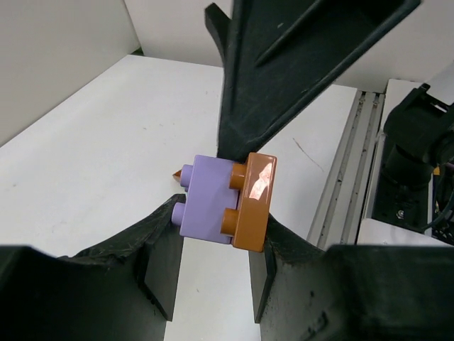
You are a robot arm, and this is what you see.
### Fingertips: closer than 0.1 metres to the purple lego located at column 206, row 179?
Yes

